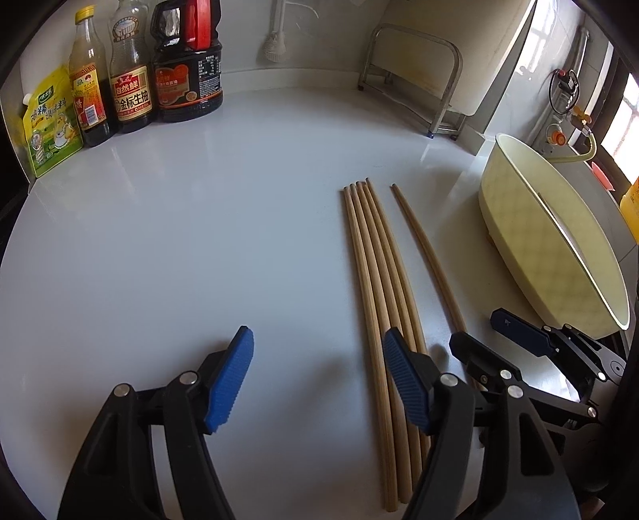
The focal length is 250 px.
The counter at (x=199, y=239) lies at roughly 15.9 centimetres from the camera.
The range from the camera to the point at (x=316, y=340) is 13.5 centimetres.
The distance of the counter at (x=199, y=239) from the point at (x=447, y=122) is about 42.6 centimetres.
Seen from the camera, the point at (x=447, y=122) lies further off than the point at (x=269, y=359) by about 20.4 centimetres.
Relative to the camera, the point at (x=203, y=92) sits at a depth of 24.0 centimetres.
